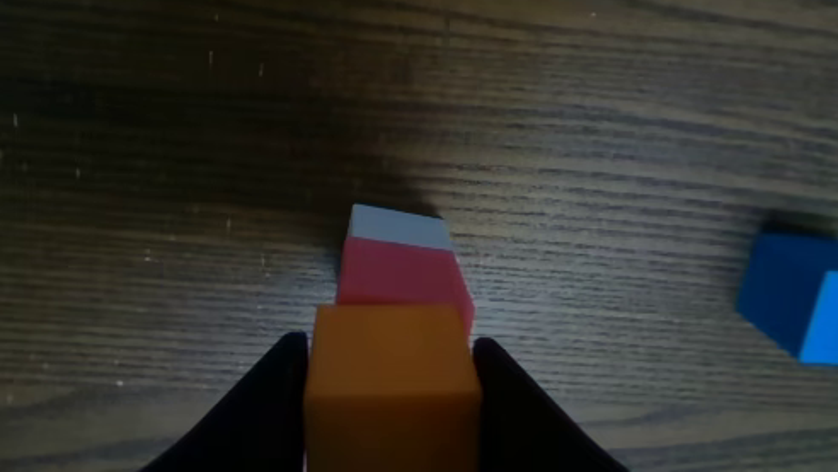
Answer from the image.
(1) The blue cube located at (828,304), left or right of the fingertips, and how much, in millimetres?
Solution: Right 108 millimetres.
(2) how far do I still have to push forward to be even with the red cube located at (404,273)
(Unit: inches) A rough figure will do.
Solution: 1 inch.
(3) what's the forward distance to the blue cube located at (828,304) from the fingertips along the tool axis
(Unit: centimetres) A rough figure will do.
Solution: 4 centimetres.
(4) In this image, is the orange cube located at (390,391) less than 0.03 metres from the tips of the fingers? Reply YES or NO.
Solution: YES.
